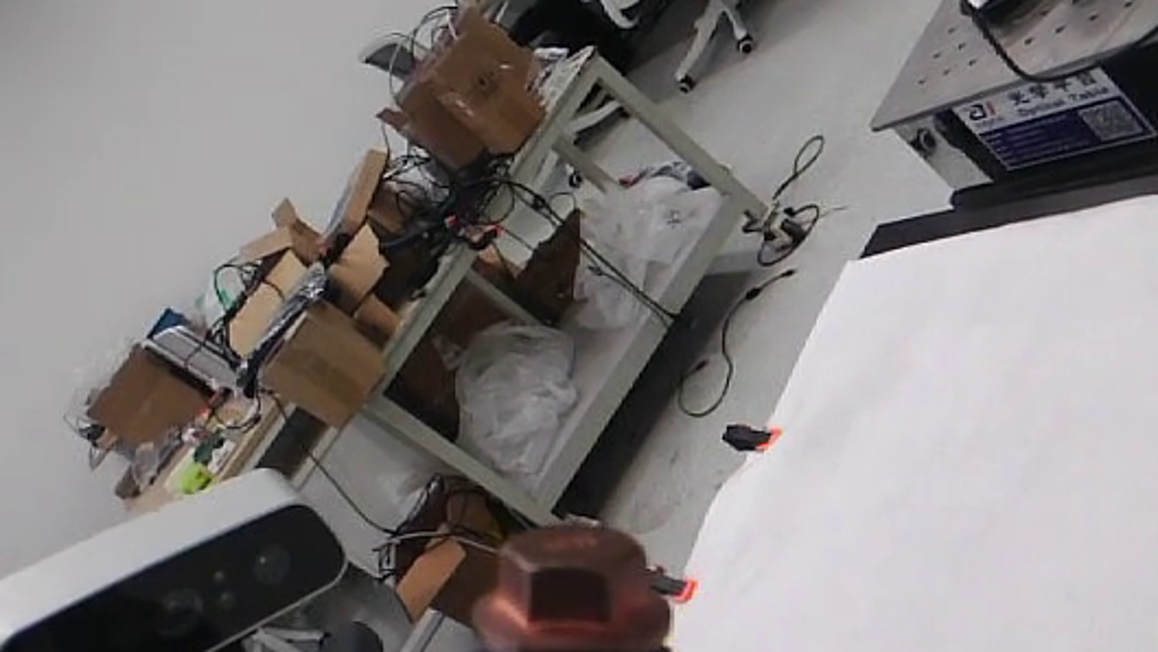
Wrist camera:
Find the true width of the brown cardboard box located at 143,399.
about 0.24m

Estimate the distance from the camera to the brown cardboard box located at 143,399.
about 3.40m

